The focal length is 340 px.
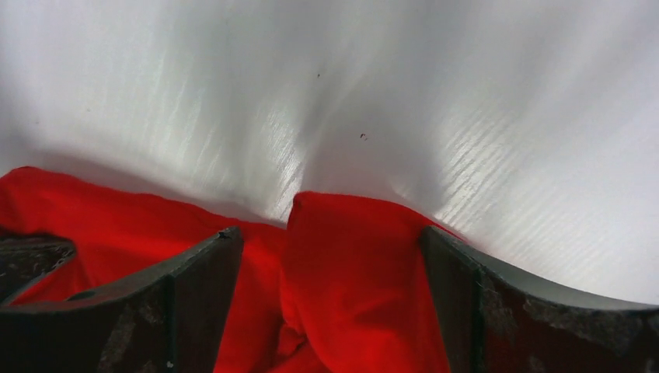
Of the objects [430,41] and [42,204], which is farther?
[42,204]

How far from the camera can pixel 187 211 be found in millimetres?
154

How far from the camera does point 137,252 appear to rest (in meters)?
0.153

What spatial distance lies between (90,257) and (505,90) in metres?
0.194

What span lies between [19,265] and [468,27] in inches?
8.05

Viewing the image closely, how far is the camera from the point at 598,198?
5.61 inches

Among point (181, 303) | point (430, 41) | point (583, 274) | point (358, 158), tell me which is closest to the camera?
point (181, 303)

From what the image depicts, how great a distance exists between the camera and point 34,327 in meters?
0.048

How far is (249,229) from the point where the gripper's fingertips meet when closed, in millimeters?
38

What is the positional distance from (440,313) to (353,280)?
1.47 inches

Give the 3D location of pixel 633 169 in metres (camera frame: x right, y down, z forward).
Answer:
(0.122, -0.009, 0.135)

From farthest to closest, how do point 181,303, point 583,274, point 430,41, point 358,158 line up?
point 583,274 → point 358,158 → point 430,41 → point 181,303

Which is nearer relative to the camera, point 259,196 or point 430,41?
point 430,41

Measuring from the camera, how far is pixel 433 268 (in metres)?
0.133

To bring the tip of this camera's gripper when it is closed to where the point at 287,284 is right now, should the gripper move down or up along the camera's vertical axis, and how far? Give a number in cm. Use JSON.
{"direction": "down", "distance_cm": 2.2}

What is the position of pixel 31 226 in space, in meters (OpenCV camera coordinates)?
(-0.136, 0.016, 0.150)

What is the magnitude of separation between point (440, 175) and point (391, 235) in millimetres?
33

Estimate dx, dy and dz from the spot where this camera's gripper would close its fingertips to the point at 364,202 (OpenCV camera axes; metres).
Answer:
(0.014, -0.013, -0.007)

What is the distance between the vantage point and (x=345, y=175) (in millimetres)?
146

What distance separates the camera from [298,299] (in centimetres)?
14.5

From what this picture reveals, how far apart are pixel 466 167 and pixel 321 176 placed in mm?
61

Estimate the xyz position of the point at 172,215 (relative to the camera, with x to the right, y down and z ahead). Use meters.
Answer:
(-0.073, 0.011, 0.152)

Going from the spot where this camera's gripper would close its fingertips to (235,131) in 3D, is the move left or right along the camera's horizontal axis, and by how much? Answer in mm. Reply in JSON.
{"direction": "left", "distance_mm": 40}

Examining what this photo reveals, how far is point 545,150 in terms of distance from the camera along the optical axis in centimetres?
13.4

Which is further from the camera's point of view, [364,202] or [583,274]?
[583,274]

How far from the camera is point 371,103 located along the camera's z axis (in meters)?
0.130

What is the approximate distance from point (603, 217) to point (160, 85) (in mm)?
196
